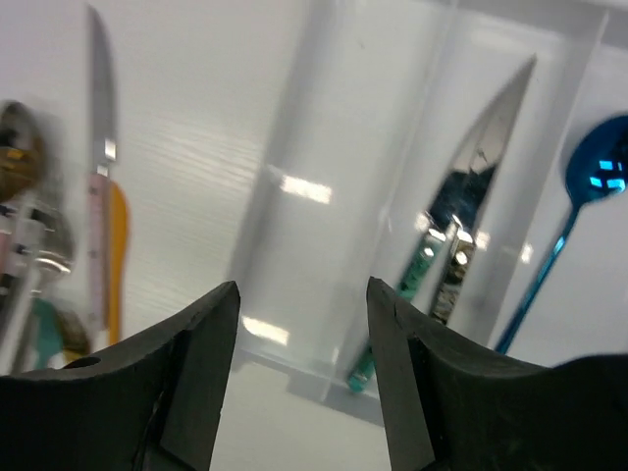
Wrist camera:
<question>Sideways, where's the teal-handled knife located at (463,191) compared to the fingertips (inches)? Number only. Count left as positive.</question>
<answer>-3.8</answer>
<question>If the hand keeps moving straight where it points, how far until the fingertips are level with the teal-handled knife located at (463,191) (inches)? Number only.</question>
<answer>3.8</answer>
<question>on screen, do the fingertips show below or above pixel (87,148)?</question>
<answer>below</answer>
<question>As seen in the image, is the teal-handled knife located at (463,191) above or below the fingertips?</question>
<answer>above</answer>
